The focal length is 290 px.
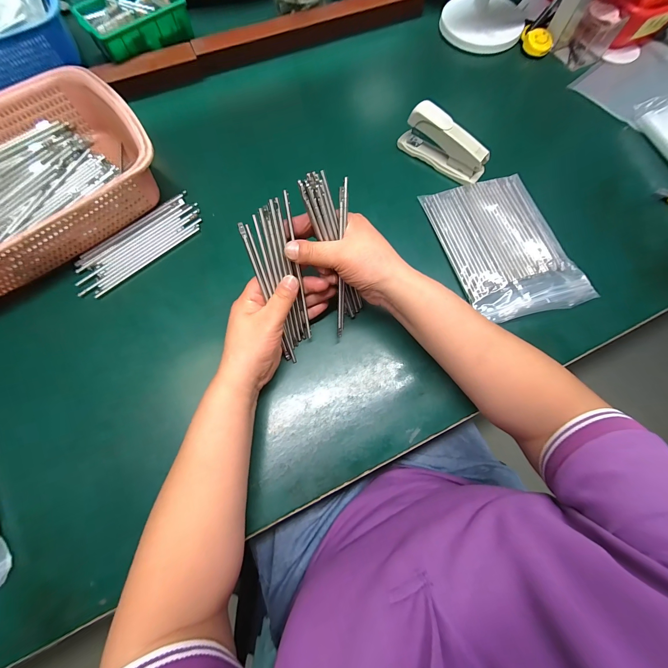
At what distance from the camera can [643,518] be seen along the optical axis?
0.176 metres

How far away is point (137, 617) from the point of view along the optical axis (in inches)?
7.69

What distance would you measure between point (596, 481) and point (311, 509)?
0.311 metres

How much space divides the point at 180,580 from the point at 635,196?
2.228 ft

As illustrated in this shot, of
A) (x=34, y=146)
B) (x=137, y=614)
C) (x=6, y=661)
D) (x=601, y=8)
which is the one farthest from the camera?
(x=601, y=8)

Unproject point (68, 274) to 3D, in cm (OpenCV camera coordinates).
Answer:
(-32.6, -7.3, 35.3)

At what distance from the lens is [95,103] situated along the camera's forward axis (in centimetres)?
38.3

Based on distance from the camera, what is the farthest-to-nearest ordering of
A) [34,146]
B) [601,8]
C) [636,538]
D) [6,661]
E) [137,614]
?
1. [601,8]
2. [34,146]
3. [6,661]
4. [137,614]
5. [636,538]

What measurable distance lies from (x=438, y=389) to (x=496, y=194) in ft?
0.913

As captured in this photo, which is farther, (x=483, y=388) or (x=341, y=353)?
(x=341, y=353)

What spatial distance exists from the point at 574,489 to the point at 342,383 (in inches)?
8.06

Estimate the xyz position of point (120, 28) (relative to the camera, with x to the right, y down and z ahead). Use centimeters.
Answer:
(-31.5, -45.0, 42.4)

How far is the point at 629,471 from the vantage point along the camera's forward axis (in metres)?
0.191

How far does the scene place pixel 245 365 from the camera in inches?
9.98

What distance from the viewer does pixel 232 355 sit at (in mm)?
254

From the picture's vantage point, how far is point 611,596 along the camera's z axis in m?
0.156

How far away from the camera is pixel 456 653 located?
17.6cm

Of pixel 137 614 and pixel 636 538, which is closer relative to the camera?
pixel 636 538

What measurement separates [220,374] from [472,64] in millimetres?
687

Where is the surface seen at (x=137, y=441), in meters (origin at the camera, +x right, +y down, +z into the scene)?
(-0.209, 0.115, 0.306)

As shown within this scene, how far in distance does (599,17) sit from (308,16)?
0.462 metres

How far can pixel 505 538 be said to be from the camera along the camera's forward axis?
0.675 ft
